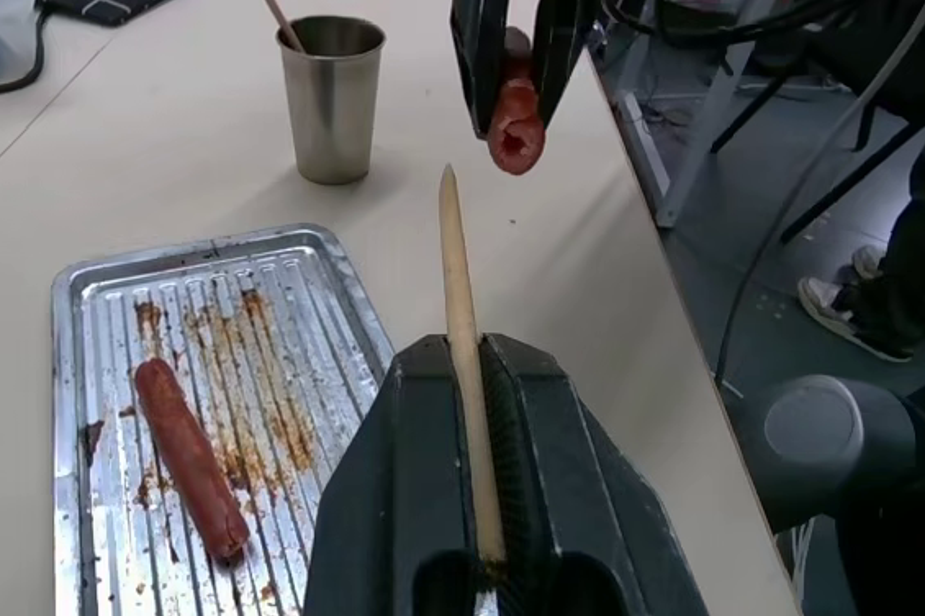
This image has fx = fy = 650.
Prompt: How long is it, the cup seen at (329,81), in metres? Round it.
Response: 0.10 metres

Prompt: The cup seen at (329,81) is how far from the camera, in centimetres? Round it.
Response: 38 centimetres

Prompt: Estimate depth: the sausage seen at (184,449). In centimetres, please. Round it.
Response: 25 centimetres

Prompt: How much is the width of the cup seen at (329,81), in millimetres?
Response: 53 millimetres

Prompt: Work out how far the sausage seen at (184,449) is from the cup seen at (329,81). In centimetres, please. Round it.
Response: 23 centimetres

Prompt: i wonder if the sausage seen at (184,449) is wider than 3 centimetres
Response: nope

